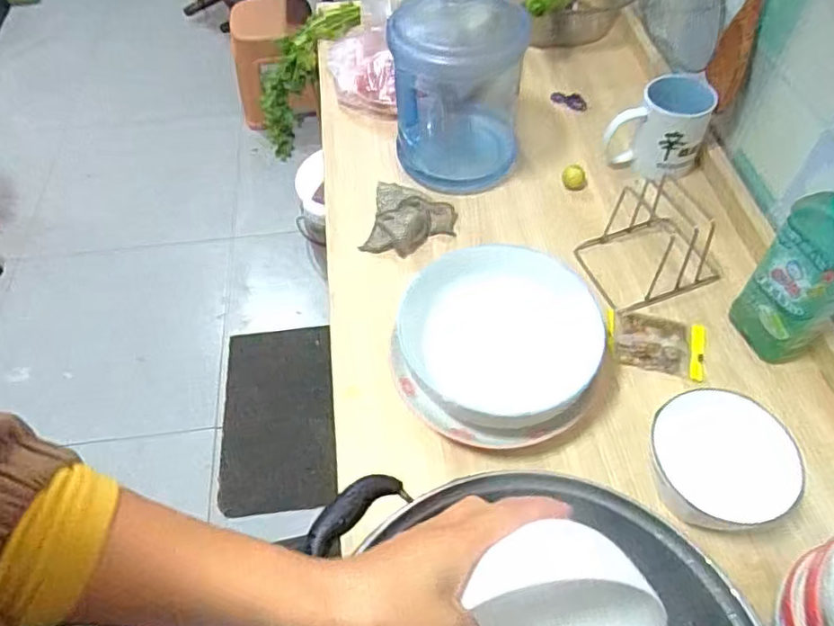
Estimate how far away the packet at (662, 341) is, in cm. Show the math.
Edge pixels: (606, 333), (705, 353)
Real span ≈ 10.0 cm
Span in pixels = sqrt((705 - 606)^2 + (353 - 333)^2) = 101 px
Focal length ≈ 600 px
Distance from the camera = focal length * real span / span in pixels = 600 * 10.0 / 101 = 59.4 cm
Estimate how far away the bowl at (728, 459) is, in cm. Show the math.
Edge pixels: (652, 457), (802, 458)
Real span ≈ 12.4 cm
Span in pixels = sqrt((802 - 652)^2 + (458 - 457)^2) = 150 px
Distance from the camera = focal length * real span / span in pixels = 600 * 12.4 / 150 = 49.6 cm
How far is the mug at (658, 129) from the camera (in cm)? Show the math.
Edge pixels: (607, 126), (708, 126)
Real span ≈ 12.4 cm
Span in pixels = 708 - 607 = 101 px
Distance from the camera = focal length * real span / span in pixels = 600 * 12.4 / 101 = 73.7 cm
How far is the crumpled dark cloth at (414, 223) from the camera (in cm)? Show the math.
Edge pixels: (375, 210), (455, 234)
Real span ≈ 9.8 cm
Span in pixels = sqrt((455 - 375)^2 + (234 - 210)^2) = 84 px
Distance from the camera = focal length * real span / span in pixels = 600 * 9.8 / 84 = 70.0 cm
